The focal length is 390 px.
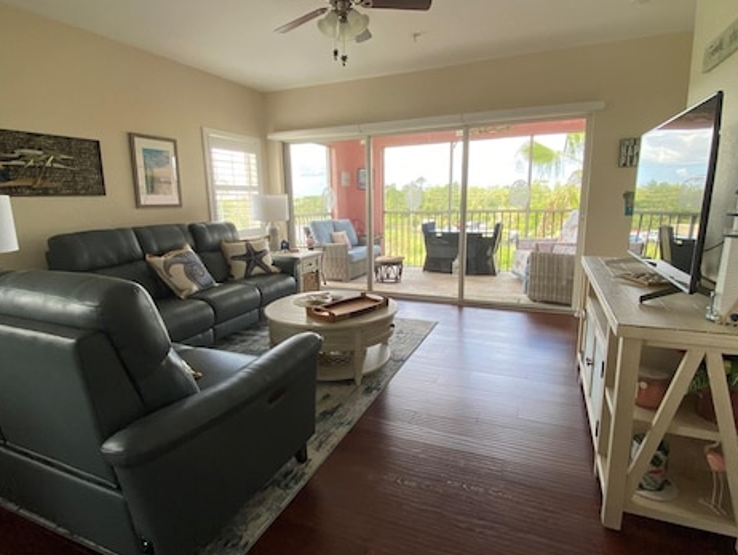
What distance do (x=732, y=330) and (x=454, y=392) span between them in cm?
148

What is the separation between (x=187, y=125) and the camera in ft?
13.1

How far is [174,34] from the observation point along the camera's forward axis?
3.12m

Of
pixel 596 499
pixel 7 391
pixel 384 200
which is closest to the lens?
pixel 7 391

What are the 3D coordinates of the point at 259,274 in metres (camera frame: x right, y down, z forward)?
(-1.09, -0.03, 3.84)

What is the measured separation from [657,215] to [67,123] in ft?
12.9

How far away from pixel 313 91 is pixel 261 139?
919 mm

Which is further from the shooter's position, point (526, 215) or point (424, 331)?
point (526, 215)

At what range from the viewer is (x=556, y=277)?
13.9 ft

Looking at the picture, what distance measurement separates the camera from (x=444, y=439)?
6.65 ft

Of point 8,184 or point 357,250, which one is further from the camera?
point 357,250

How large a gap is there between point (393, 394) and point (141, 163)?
3.03 metres

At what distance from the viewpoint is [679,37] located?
3.40m

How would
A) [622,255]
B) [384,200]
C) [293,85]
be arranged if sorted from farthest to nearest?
1. [384,200]
2. [293,85]
3. [622,255]

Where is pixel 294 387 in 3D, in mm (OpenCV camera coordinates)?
(-315, 459, 1636)

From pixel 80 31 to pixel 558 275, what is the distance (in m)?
4.83

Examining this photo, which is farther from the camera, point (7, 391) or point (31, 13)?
point (31, 13)

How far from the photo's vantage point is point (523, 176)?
17.0 ft

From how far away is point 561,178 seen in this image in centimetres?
507

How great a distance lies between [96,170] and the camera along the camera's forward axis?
10.4ft

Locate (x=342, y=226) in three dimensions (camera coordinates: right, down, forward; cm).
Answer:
(-45, -84, 639)

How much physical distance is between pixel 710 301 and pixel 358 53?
3.44 m

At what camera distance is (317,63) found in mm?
3962
